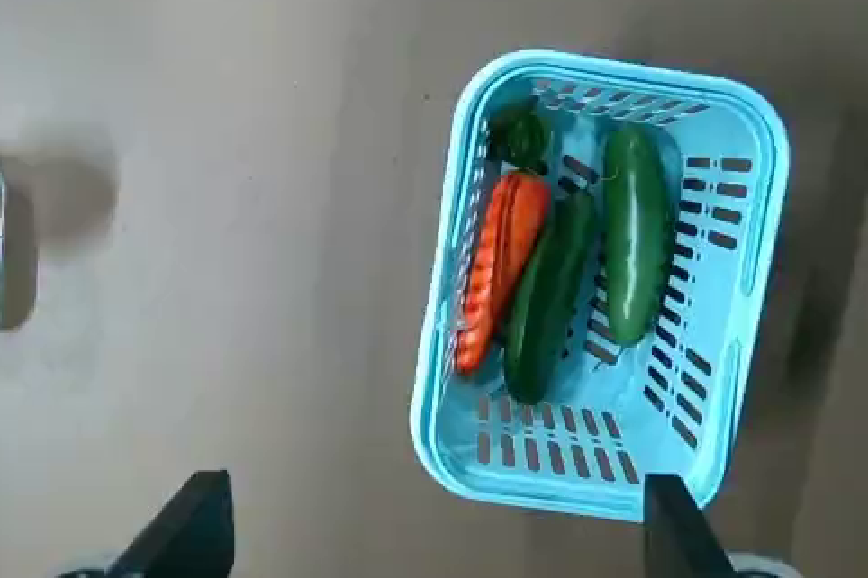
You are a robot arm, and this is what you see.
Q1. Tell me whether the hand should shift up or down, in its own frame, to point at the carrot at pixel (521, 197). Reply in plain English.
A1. In the tool frame, pointing straight at the carrot at pixel (521, 197) requires the gripper to move up.

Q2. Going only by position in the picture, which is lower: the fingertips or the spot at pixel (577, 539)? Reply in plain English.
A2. The spot at pixel (577, 539) is lower in the picture.

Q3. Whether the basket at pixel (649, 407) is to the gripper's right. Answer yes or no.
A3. Yes.

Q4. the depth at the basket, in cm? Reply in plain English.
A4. 54.0 cm, roughly.

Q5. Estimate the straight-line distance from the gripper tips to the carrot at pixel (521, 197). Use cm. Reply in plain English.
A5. 37.2 cm, roughly.

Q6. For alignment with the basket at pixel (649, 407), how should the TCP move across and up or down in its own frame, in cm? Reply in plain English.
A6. Move the gripper 13.7 cm right and 12.3 cm down.

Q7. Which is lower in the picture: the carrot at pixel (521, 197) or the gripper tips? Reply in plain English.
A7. In the picture, the gripper tips appear lower than the carrot at pixel (521, 197).

